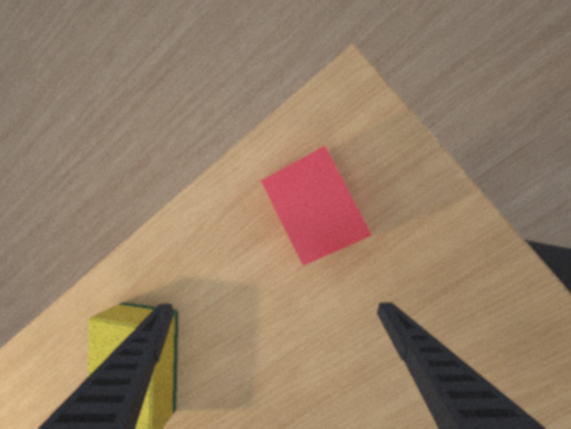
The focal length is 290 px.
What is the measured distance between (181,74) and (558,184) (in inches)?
51.01

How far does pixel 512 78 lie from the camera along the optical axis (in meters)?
0.942

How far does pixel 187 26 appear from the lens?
1088mm

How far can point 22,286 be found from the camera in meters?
1.259

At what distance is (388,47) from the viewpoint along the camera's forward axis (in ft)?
3.241

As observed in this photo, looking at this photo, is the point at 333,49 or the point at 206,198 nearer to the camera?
the point at 206,198

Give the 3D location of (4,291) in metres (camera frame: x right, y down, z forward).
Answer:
(-1.385, 0.379, 1.278)

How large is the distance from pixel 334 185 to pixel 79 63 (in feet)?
4.904

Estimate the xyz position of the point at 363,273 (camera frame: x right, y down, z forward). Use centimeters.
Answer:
(5.5, 4.2, 21.5)

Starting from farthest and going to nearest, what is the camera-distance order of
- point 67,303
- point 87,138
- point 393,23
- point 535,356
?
1. point 87,138
2. point 393,23
3. point 67,303
4. point 535,356

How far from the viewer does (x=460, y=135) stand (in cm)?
96.7

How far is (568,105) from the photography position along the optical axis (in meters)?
0.925

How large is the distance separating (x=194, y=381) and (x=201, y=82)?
109.8 cm

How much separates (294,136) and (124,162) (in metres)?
1.170

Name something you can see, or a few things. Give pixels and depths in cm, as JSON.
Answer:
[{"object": "block", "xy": [315, 206], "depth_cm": 19.1}, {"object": "sponge", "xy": [165, 372], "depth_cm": 22.1}]

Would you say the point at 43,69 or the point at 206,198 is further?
the point at 43,69

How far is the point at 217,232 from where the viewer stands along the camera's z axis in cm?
23.1

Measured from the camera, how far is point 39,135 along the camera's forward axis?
1213 mm
